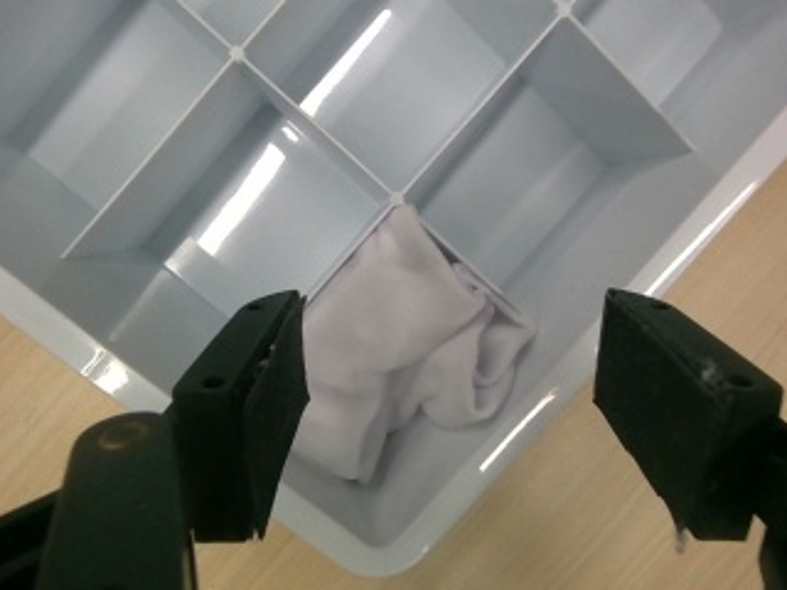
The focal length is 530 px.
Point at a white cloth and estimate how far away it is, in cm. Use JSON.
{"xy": [409, 357], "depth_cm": 16.3}
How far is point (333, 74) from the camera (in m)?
0.20
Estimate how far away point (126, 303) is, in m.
0.15
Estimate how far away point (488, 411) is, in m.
0.14
